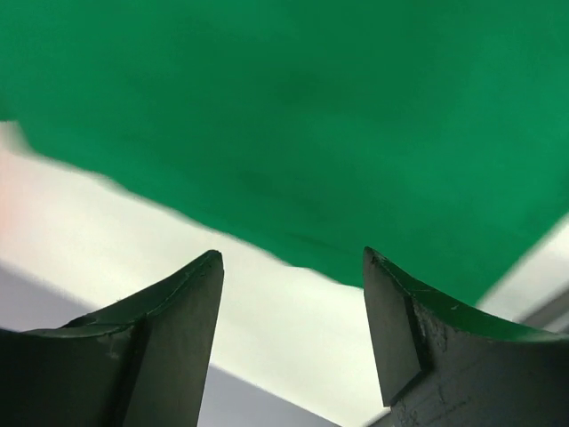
between the surface at (x=457, y=330) and the green shirt seen at (x=337, y=116) which is further from camera Answer: The green shirt seen at (x=337, y=116).
between the surface at (x=475, y=237) and the surface at (x=50, y=209) which is further from camera Answer: The surface at (x=50, y=209).
between the surface at (x=187, y=185) and the surface at (x=493, y=186) which is further from camera Answer: The surface at (x=187, y=185).
How far away does the surface at (x=99, y=45) sit from the point where this was shot? Answer: Around 19.4 cm.
